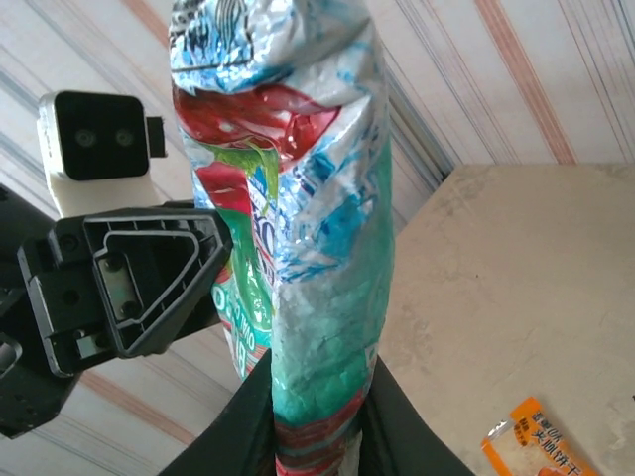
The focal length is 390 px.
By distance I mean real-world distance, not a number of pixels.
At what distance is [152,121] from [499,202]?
24.09 inches

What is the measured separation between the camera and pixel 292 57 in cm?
6.0

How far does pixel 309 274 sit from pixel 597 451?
0.425 metres

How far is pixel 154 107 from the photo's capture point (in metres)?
0.663

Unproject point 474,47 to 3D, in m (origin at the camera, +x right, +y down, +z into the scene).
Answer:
(0.239, -0.282, 0.580)

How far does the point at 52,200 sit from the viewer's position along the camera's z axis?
0.629 metres

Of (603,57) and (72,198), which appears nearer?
(72,198)

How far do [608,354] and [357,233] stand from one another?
0.459 metres

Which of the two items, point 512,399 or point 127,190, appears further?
point 512,399

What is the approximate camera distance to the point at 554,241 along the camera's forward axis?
0.535 m

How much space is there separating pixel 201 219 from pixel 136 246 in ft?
0.168

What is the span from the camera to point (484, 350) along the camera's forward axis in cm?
49.2

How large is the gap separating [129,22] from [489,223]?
2.218 ft

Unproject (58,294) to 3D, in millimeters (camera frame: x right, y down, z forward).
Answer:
(-113, 26, 170)

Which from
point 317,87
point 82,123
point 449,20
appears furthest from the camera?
point 449,20

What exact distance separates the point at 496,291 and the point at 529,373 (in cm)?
13.4

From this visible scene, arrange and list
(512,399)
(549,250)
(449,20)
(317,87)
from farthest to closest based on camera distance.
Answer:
1. (449,20)
2. (549,250)
3. (512,399)
4. (317,87)

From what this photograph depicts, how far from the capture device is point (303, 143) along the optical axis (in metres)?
0.061

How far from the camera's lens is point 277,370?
0.068 meters

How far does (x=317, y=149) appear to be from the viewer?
0.197 ft

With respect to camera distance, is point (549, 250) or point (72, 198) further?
point (549, 250)

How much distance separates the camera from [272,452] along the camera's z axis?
69mm

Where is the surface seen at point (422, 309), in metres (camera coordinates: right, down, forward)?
(0.169, 0.117, 0.617)
